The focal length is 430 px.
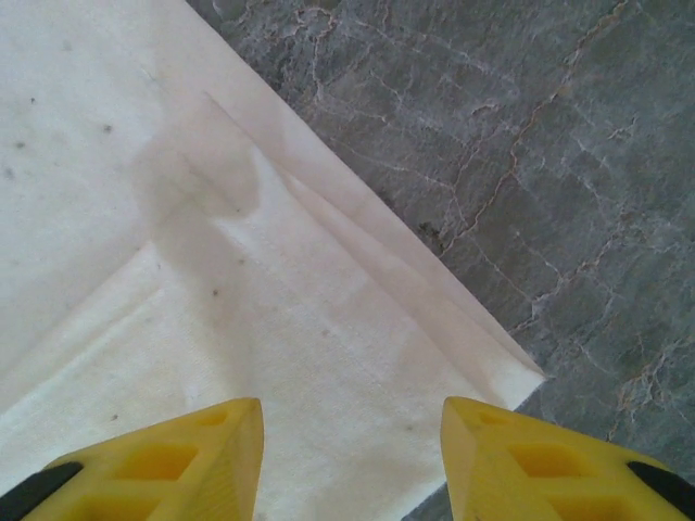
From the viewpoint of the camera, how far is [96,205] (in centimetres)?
11.8

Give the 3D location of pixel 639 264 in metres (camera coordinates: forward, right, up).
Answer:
(0.125, 0.085, -0.002)

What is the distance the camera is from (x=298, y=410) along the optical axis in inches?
4.88

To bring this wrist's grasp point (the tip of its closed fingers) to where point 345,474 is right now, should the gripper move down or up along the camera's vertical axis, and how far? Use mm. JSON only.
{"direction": "down", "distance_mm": 30}

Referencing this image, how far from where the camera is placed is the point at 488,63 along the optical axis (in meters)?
0.119

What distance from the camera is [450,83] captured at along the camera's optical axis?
11.9 cm

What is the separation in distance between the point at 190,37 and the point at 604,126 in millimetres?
120

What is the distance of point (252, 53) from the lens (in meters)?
0.117

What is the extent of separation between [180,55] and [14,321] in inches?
3.50

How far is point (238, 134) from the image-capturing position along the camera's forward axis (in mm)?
118

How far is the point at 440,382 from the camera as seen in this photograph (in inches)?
4.86

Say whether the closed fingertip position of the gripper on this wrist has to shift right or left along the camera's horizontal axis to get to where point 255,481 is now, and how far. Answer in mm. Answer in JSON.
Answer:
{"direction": "left", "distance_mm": 20}

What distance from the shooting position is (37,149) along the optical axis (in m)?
0.117

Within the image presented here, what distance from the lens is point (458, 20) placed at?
118 mm

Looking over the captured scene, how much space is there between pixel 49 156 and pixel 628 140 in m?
0.165

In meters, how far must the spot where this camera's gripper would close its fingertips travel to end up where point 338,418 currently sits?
0.033

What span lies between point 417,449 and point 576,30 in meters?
0.129

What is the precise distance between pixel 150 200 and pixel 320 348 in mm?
64

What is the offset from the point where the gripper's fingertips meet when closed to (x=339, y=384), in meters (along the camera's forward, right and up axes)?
(0.030, -0.004, -0.002)

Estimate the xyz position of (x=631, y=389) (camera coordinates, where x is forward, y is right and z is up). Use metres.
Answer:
(0.127, 0.085, -0.040)

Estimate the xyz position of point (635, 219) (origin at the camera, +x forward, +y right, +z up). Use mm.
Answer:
(124, 83, 11)

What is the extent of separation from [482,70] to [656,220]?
0.222 ft
